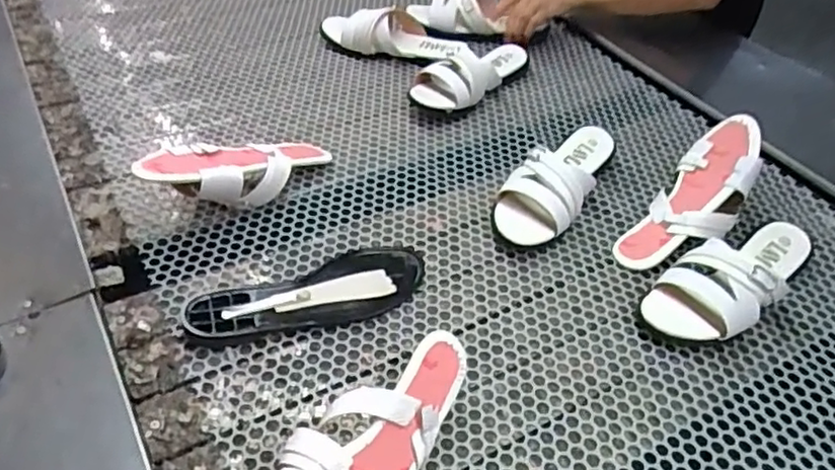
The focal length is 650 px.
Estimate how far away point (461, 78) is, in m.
0.972
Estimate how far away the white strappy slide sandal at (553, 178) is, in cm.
81.6
